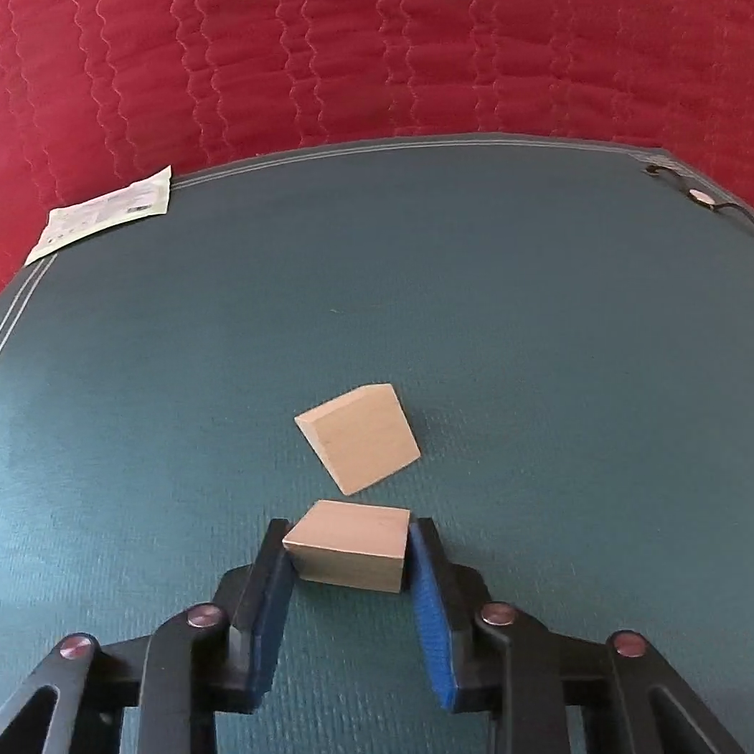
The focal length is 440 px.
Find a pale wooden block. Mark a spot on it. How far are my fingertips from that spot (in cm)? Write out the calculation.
Where the fingertips would meet: at (354, 531), depth ≈ 13.1 cm
Pale wooden block: at (362, 438), depth ≈ 14.5 cm
Ahead = object depth - fingertip depth = 14.5 - 13.1 = 1.4 cm
Right of the fingertips ≈ 0.3 cm
Down from the fingertips ≈ -2.7 cm
Total distance = sqrt(ahead^2 + right^2 + down^2) = sqrt(1.4^2 + 0.3^2 + (-2.7)^2) = 3.1 cm
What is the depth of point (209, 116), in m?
0.36
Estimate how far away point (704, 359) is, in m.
0.17
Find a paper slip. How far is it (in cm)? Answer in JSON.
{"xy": [143, 199], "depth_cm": 33.9}
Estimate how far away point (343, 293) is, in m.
0.22
